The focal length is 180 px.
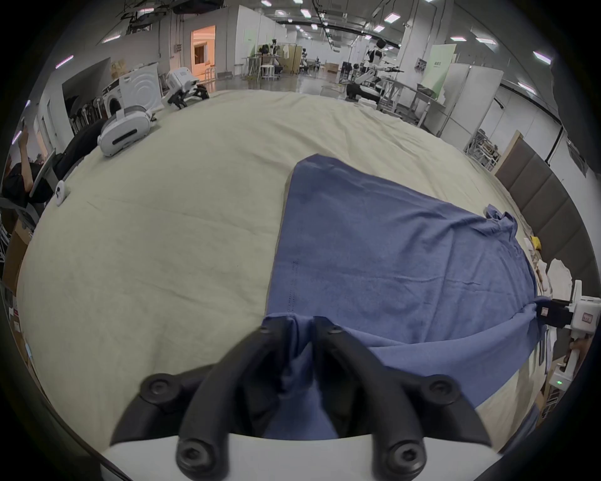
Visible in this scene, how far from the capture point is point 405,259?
17.5cm

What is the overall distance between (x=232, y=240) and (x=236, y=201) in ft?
0.17

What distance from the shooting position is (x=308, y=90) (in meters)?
2.92

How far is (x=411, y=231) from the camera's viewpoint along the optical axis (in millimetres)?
196

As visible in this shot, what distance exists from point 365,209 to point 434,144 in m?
0.63

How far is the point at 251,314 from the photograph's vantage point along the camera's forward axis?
0.13 metres

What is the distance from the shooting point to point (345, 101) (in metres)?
0.59

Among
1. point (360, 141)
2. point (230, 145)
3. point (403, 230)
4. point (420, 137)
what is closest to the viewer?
point (403, 230)

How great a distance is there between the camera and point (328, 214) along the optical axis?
186 mm

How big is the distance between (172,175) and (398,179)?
362 millimetres

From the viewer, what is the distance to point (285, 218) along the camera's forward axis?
0.580 ft

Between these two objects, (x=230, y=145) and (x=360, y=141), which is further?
(x=360, y=141)

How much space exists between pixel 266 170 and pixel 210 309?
18.2 centimetres

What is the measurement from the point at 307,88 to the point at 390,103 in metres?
1.86

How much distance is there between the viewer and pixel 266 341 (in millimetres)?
81

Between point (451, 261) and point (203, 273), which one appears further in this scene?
point (451, 261)

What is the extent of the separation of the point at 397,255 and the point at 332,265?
7.9 cm

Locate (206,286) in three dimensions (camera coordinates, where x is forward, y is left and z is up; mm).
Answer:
(133, 79, -39)

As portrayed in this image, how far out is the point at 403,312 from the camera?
0.14 metres

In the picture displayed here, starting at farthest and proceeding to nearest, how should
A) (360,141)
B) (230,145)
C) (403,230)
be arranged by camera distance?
(360,141) > (230,145) > (403,230)

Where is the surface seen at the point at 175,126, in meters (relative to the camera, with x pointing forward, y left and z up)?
(0.316, 0.322, 0.294)

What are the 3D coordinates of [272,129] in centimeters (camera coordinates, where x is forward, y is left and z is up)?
(30.8, 5.8, 22.3)

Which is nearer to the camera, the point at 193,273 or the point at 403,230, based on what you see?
the point at 193,273
